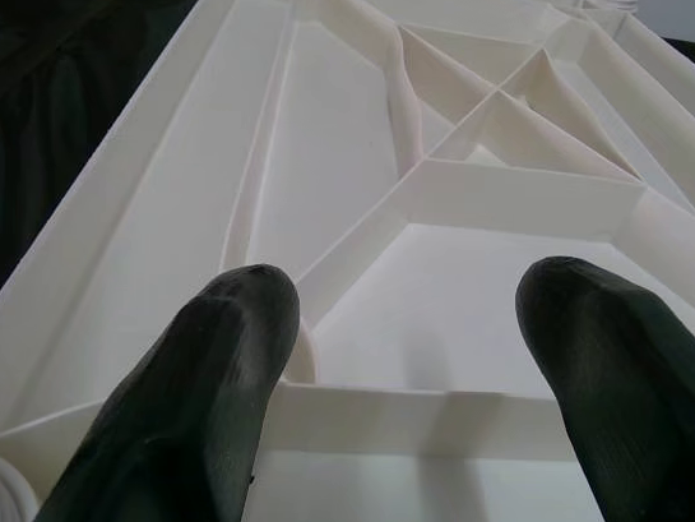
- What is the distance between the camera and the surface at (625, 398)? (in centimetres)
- From where the picture was taken, the surface at (625, 398) is about 6.7 cm away.
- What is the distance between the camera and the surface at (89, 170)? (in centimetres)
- The range from the camera to the surface at (89, 170) is 16.2 cm.
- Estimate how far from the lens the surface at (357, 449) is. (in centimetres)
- From where the picture was taken, the surface at (357, 449) is about 12.9 cm away.
